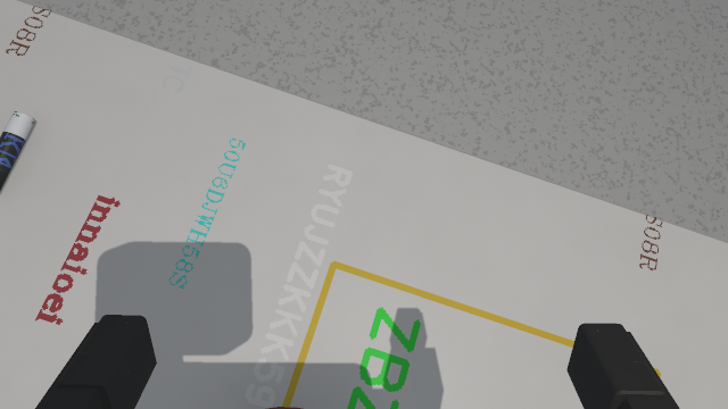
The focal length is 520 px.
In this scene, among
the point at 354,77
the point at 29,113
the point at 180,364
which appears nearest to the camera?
the point at 180,364

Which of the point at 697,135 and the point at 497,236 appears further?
the point at 697,135

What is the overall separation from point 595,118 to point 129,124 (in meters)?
1.045

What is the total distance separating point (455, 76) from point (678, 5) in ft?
1.971

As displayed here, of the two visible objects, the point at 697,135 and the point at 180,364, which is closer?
the point at 180,364

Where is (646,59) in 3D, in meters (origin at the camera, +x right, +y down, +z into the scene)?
(0.638, -0.328, 1.167)

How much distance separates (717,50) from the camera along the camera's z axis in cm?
119.9

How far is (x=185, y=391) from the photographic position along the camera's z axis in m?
0.244

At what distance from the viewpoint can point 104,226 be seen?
10.30 inches

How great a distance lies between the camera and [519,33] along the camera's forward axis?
1.146 m

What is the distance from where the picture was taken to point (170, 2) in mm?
1064

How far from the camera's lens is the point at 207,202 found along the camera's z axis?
27.1cm

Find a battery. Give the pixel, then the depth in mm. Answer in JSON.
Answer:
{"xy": [13, 141], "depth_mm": 259}

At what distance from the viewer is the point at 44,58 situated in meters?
0.283

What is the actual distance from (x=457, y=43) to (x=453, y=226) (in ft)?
3.028

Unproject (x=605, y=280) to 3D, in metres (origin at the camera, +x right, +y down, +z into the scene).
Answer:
(0.134, 0.042, 0.286)

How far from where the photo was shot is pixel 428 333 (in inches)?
10.46

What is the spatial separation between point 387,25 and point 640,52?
1.909ft
